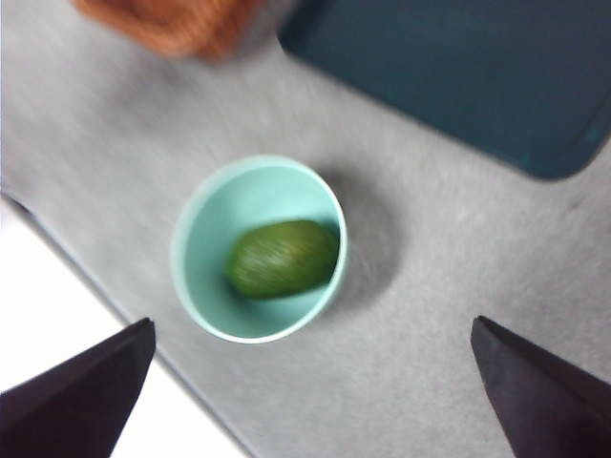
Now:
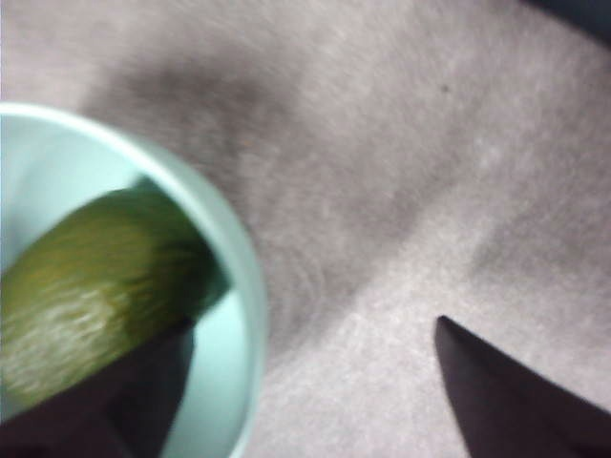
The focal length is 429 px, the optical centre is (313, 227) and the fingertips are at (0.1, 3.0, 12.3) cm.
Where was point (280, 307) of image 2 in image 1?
[352, 282]
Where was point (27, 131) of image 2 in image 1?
[281, 175]
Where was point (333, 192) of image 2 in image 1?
[387, 226]
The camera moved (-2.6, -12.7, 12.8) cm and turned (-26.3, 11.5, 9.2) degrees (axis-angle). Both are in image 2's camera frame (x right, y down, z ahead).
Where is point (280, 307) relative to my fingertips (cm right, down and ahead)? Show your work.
In image 1: (352, 282)
Lens distortion: small
Corrected for the turn = (352, 282) rotated by (26.3, -11.5, -9.2) degrees = (256, 79)
Shift in y = 79 − 307 = -228 px
Pixels from centre = 79 − 227 = -148 px
Depth = (focal length × move down − pixels from centre × move ahead) ÷ shift = (429 × (-12.7) − (-148) × 12.8) ÷ (-228) = (-5448.3 − (-1894.4)) ÷ (-228) = -3553.9 ÷ (-228) = 15.6 cm
Right of the camera = (x − centre x) × depth ÷ focal length = (280 − 313) × 15.6 ÷ 429 = -1.2 cm
Down from the camera = (y − centre y) × depth ÷ focal length = (307 − 227) × 15.6 ÷ 429 = 2.9 cm
From the fingertips = (right, down, depth) − fingertips = (-1.2, 2.9, 15.6) − (0.1, 3.0, 12.3) = (-1.3, -0.1, 3.3) cm
Between the fingers? no
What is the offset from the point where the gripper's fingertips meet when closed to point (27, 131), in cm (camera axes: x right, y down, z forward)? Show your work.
In image 1: (281, 175)
Lens distortion: small
Corrected for the turn = (281, 175) rotated by (26.3, -11.5, -9.2) degrees = (147, -45)
Shift in y = -45 − 131 = -176 px
Pixels from centre = -45 − 227 = -272 px
Depth = (focal length × move down − pixels from centre × move ahead) ÷ shift = (429 × (-12.7) − (-272) × 12.8) ÷ (-176) = (-5448.3 − (-3481.6)) ÷ (-176) = -1966.7 ÷ (-176) = 11.2 cm
Right of the camera = (x − centre x) × depth ÷ focal length = (27 − 313) × 11.2 ÷ 429 = -7.5 cm
Down from the camera = (y − centre y) × depth ÷ focal length = (131 − 227) × 11.2 ÷ 429 = -2.5 cm
From the fingertips = (right, down, depth) − fingertips = (-7.5, -2.5, 11.2) − (0.1, 3.0, 12.3) = (-7.6, -5.5, -1.1) cm
Between the fingers? no
